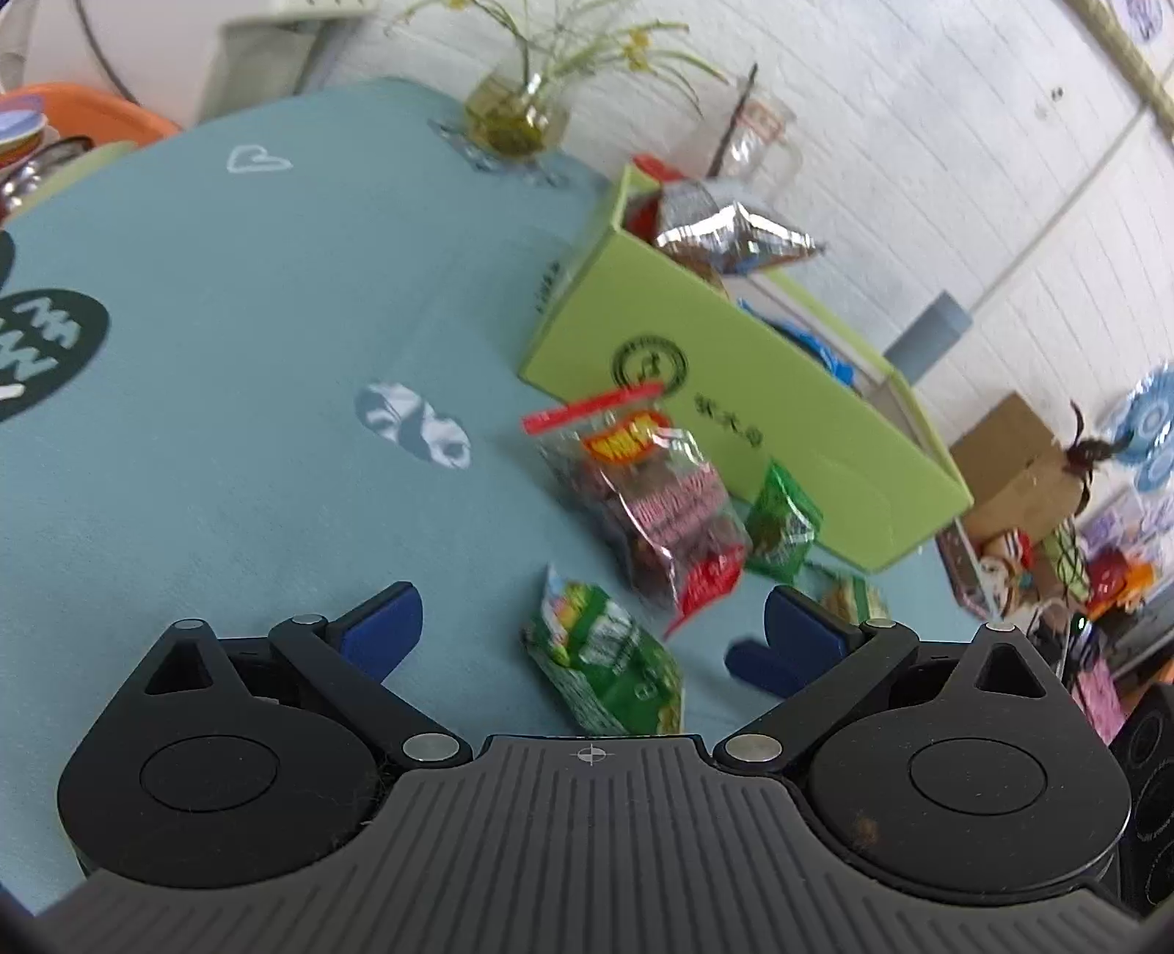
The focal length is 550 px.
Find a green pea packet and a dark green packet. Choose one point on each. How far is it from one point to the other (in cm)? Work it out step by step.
Green pea packet: at (621, 684), depth ≈ 14.5 cm
Dark green packet: at (784, 521), depth ≈ 25.9 cm
Offset across the image ≈ 9.1 cm
Depth offset = 25.9 - 14.5 = 11.4 cm
Total distance = √(offset across the image² + depth offset²) = √(9.1² + 11.4²) = 14.6 cm
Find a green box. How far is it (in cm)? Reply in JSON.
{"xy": [629, 316], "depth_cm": 24.0}
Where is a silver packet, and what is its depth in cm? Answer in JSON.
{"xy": [715, 223], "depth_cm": 26.7}
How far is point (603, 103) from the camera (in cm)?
57.3
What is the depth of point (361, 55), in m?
0.512
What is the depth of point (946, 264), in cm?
66.8
